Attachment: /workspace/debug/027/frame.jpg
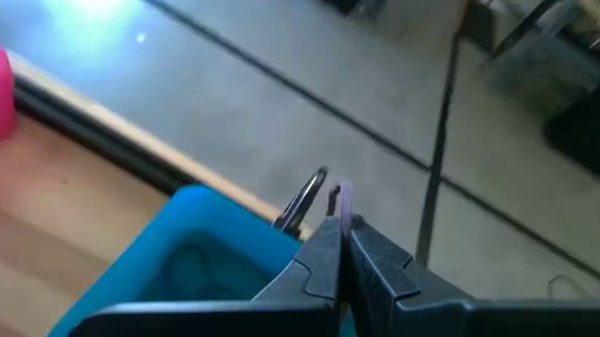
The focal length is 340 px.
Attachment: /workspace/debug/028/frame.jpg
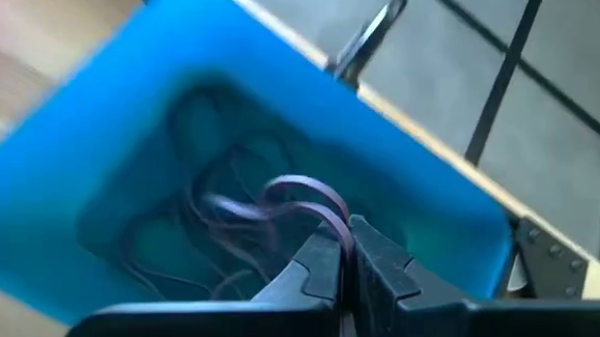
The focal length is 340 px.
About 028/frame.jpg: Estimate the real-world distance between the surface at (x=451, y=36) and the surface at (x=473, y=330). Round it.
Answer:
approx. 1.7 m
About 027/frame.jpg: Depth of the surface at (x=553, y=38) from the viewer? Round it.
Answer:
approx. 2.4 m
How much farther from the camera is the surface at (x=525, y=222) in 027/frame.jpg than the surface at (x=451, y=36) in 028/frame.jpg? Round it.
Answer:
0.5 m
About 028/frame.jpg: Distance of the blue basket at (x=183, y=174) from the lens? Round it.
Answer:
approx. 0.2 m
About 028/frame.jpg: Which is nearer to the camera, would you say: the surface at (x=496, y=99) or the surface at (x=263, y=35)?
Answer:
the surface at (x=263, y=35)
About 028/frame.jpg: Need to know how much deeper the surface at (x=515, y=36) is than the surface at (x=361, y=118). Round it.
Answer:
approx. 1.4 m
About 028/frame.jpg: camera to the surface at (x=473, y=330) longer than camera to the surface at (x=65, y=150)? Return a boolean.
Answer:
false
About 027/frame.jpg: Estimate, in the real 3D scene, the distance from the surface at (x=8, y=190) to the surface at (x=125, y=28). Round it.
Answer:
approx. 1.6 m
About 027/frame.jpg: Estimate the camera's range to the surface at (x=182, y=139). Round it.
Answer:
approx. 1.4 m
